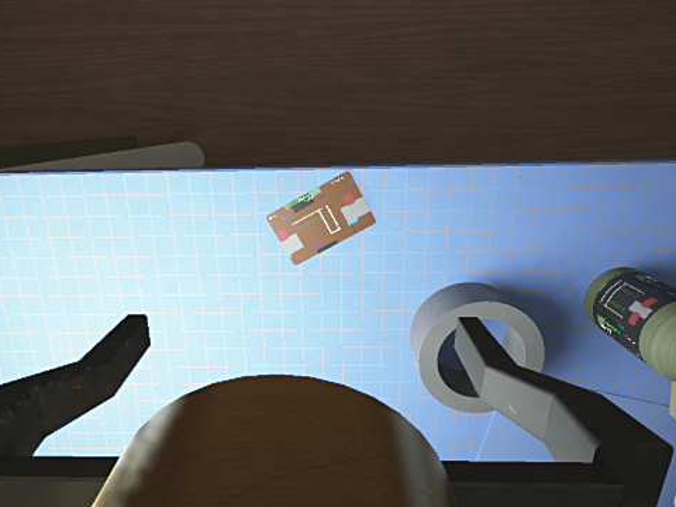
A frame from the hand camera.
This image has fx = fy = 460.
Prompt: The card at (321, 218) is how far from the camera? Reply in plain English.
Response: About 41.2 cm.

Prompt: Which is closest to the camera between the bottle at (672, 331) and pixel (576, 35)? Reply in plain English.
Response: It's the bottle at (672, 331).

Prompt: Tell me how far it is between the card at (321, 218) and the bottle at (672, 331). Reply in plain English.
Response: I get 28.0 cm.

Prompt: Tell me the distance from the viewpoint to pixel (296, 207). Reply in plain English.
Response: It's 40.9 cm away.

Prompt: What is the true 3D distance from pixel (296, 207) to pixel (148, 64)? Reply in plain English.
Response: I'd say 102.1 cm.

